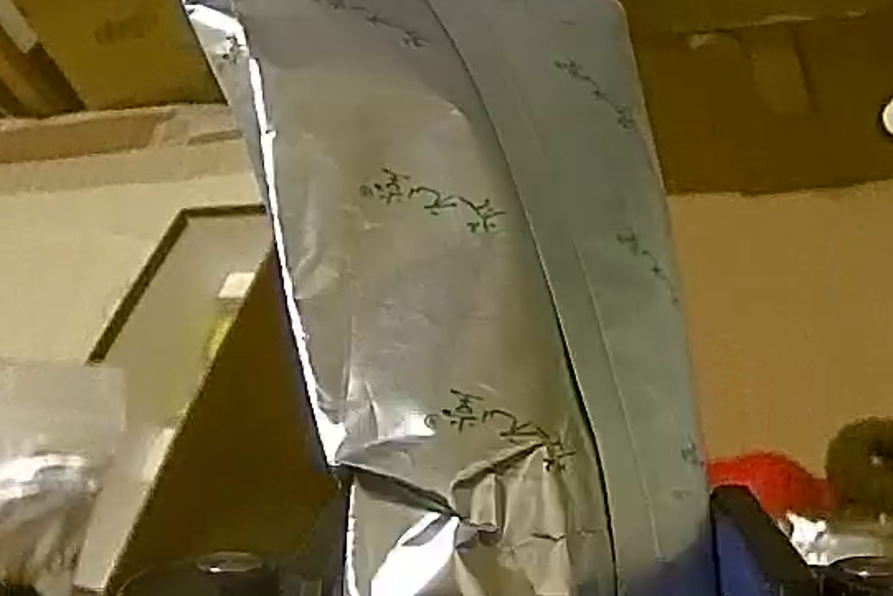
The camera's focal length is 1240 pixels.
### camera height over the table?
approximately 36.6 centimetres

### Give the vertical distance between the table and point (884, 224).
approximately 0.0 centimetres

